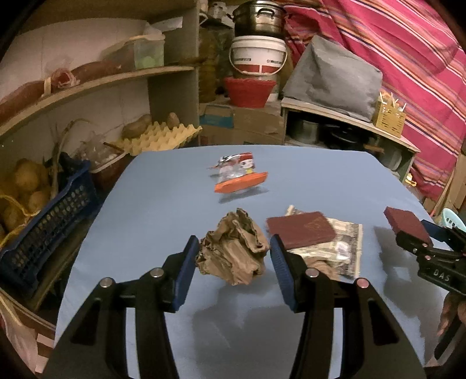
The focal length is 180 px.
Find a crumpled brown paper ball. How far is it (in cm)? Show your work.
Position in the image: (233, 248)
Edge pixels: (211, 275), (260, 228)
Size in pixels = √((260 − 211)² + (275 − 228)²) = 68 px
Real size ≈ 4.8 cm
Depth = focal length × real size ÷ size in pixels = 180 × 4.8 ÷ 68 = 12.7 cm
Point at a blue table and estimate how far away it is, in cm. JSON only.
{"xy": [163, 187], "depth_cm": 31.0}
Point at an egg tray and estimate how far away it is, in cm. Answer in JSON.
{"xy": [157, 137], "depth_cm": 62.2}
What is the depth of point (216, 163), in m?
0.369
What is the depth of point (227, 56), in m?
0.815
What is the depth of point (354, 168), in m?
0.383
